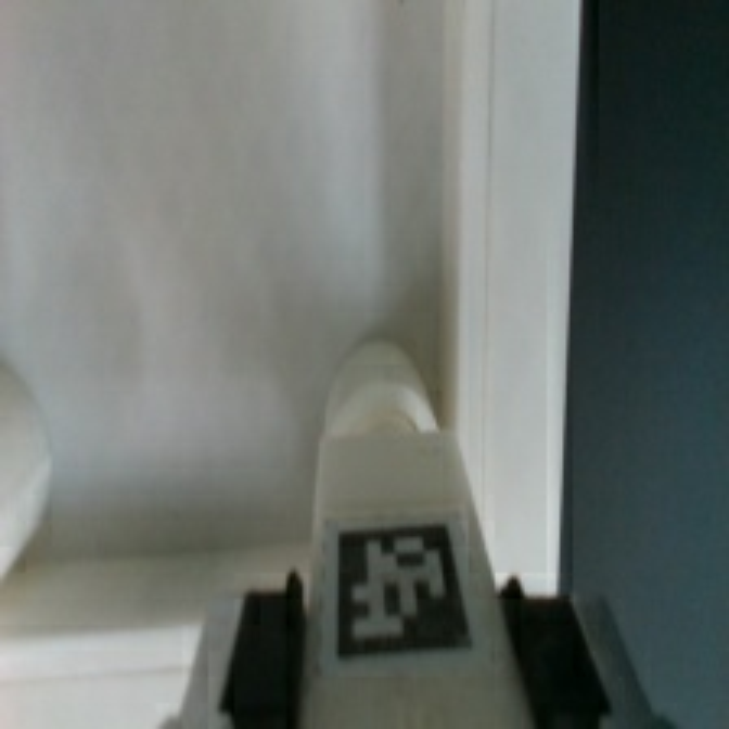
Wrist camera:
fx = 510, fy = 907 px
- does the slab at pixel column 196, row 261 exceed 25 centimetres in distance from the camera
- No
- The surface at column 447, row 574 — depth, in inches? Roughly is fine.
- The z-distance from the camera to the surface at column 447, row 574 is 3 inches.
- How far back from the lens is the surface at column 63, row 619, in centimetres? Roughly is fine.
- The camera sees the surface at column 63, row 619 at a depth of 14 centimetres.
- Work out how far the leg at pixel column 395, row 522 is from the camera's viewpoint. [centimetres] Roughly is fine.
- The leg at pixel column 395, row 522 sits 9 centimetres from the camera.
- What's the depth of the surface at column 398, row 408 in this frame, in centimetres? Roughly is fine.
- The range from the camera to the surface at column 398, row 408 is 13 centimetres.
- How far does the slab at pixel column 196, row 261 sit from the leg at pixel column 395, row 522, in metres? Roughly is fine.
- As the crow flies, the leg at pixel column 395, row 522 to the slab at pixel column 196, row 261 is 0.08 metres.
